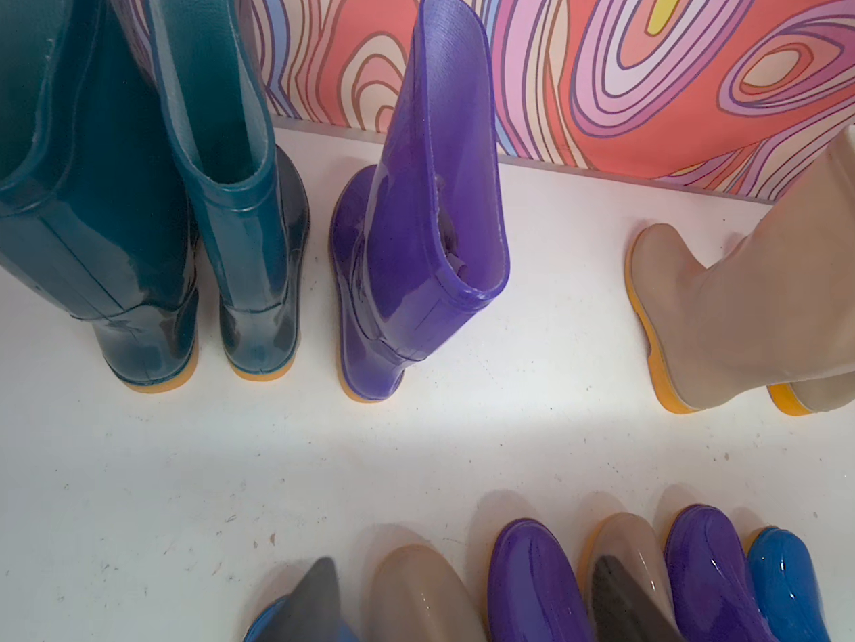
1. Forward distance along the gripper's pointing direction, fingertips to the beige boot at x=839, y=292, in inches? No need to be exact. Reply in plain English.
Depth-wise, along the approach, the beige boot at x=839, y=292 lies in front of the fingers by 10 in.
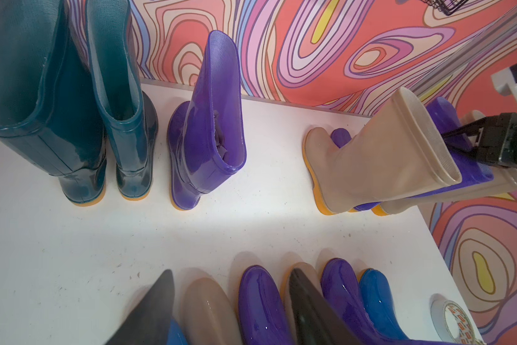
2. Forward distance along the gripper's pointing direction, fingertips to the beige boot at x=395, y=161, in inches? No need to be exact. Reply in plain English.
Depth-wise, along the approach, the beige boot at x=395, y=161 lies in front of the fingers by 10 in.
